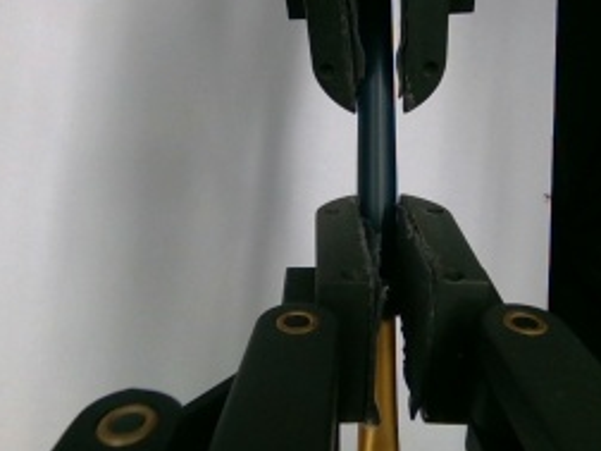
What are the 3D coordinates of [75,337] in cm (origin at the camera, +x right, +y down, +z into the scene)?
(-9.7, 4.8, 23.2)

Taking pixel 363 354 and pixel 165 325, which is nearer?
pixel 363 354

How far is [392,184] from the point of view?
0.309 feet

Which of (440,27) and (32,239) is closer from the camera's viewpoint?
(440,27)

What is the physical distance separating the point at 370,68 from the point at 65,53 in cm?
19.8

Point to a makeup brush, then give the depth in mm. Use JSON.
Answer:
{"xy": [378, 146], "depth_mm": 94}

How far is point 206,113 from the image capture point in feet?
0.763

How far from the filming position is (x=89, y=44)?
0.791 ft

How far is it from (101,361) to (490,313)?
0.660 ft

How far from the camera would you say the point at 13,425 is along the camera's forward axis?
232 mm

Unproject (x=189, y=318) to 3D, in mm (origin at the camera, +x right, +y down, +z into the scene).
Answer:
(-47, 40, 227)

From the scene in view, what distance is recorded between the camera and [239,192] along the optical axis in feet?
0.748

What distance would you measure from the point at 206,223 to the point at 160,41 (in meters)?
0.086

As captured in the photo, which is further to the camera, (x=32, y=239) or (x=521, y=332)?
(x=32, y=239)

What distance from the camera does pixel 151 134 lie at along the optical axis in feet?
0.770

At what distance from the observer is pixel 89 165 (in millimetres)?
237

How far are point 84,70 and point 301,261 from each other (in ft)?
0.435

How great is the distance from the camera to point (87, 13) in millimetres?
243
